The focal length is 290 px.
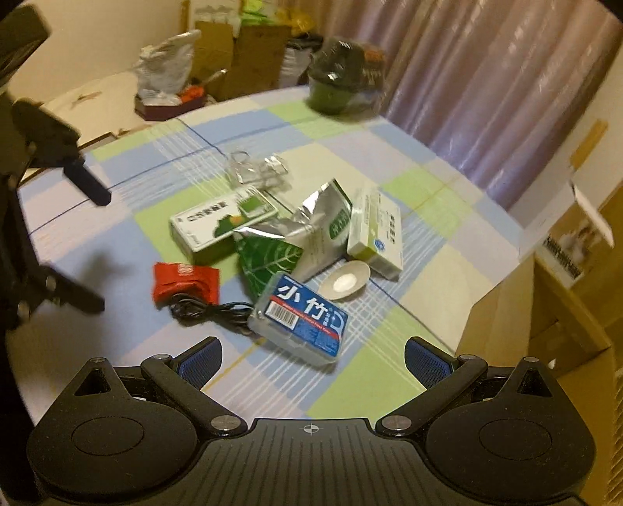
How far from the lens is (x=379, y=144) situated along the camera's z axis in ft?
1.839

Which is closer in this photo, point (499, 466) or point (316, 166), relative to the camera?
point (499, 466)

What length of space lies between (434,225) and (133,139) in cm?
51.9

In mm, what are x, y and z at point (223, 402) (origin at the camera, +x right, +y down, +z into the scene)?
(-72, 110, 218)

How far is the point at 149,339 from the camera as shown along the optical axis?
8.98 inches

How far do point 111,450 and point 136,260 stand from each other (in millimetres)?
276

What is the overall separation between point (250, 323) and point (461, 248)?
0.366 m

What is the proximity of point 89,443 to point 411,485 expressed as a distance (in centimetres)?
6.1

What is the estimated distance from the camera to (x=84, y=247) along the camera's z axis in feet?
0.833

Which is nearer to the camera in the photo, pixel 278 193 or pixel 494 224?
pixel 278 193

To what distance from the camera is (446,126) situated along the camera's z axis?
1255mm

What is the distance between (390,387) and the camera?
0.267 metres

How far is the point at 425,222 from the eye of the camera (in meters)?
0.444

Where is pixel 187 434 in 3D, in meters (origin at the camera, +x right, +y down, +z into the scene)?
(-0.025, 0.033, 0.048)

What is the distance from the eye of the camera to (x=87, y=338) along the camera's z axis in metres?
0.206

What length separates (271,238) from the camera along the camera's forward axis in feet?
0.904

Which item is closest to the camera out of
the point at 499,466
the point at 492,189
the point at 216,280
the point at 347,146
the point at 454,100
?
the point at 499,466

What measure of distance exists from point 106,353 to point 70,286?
0.112 metres

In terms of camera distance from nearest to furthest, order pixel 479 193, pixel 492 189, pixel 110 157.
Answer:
pixel 110 157 → pixel 479 193 → pixel 492 189

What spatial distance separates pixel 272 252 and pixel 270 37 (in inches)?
48.88

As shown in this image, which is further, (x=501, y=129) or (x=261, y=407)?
(x=501, y=129)

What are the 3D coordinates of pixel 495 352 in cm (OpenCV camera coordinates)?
(16.9, 7.6, 22.1)

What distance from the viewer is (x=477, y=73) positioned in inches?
38.38
